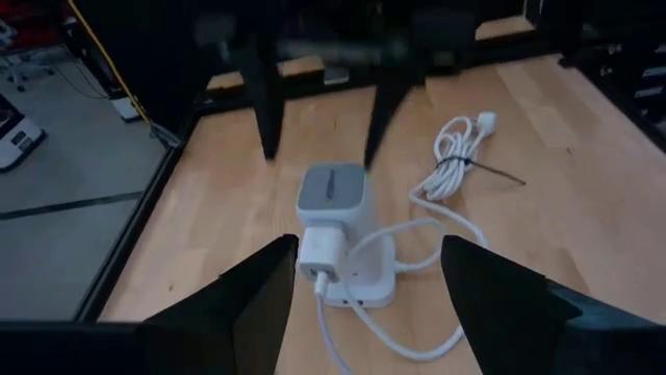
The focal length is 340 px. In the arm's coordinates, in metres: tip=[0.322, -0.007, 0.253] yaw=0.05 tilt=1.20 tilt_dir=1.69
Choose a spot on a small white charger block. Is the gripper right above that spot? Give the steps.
Small white charger block: at (336, 197)
Going straight down, the gripper lands: below the picture
Gap right in the picture ~ -0.028 m
Gap up in the picture ~ 0.136 m
Picture right, in the arm's axes = (cos(yaw), sin(yaw)) = (cos(0.05), sin(0.05)) = (0.999, 0.050)
Picture up, in the arm's axes = (-sin(yaw), cos(yaw)) = (-0.050, 0.999)
Move = gap right * picture right + gap up * picture up = -0.028 * (0.999, 0.050) + 0.136 * (-0.050, 0.999) = (-0.035, 0.134) m
Goal = tip + move = (0.322, -0.007) + (-0.035, 0.134) = (0.287, 0.127) m
Length of the move = sqrt((-0.035)**2 + 0.134**2) = 0.138 m
Lined up (within 0.02 m)? 0.138 >= 0.02, so no
